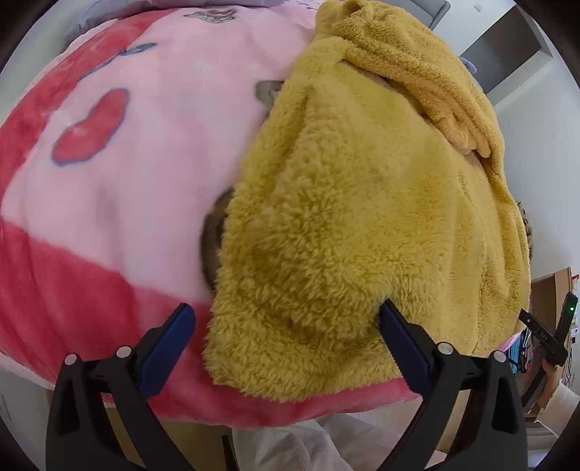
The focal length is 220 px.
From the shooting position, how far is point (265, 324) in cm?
10.7

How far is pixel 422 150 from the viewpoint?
0.194 metres

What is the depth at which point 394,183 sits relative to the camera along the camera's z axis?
0.490ft

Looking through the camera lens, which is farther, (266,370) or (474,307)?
(474,307)

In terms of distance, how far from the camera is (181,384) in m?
0.102

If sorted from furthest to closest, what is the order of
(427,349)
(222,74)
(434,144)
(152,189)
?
1. (434,144)
2. (222,74)
3. (152,189)
4. (427,349)

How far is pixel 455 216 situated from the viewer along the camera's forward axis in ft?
0.570

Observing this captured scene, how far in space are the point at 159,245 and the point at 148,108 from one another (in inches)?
4.82

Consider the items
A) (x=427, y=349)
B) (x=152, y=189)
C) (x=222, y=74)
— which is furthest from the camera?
(x=222, y=74)

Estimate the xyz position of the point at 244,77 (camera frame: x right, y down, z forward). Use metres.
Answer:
(-0.044, -0.172, 0.180)

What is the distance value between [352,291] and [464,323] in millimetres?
179

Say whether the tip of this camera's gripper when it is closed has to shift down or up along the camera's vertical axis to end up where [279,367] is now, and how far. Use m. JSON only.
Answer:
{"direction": "down", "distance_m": 0.028}

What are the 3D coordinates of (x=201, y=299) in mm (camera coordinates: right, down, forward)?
(-51, 33, 123)

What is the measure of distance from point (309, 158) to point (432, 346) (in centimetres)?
10.6

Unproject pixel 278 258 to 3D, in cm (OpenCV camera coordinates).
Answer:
(-0.4, 0.7, 10.6)

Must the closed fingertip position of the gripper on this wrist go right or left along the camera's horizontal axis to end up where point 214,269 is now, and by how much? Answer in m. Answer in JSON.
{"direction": "left", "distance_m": 0.044}

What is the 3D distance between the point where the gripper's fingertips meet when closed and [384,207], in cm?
8.8

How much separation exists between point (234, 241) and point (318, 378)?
3.47 inches

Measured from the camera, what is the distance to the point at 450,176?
20.4 centimetres

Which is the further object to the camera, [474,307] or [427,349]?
[474,307]

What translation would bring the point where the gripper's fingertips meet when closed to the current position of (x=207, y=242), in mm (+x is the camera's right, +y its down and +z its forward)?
(-49, -36, 2)

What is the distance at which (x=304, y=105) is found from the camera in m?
0.142

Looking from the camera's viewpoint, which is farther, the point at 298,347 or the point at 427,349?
the point at 298,347

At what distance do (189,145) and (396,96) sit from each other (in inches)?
10.38

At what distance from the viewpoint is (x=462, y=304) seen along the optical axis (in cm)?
16.9

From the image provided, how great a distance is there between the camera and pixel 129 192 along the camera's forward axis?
4.73 inches
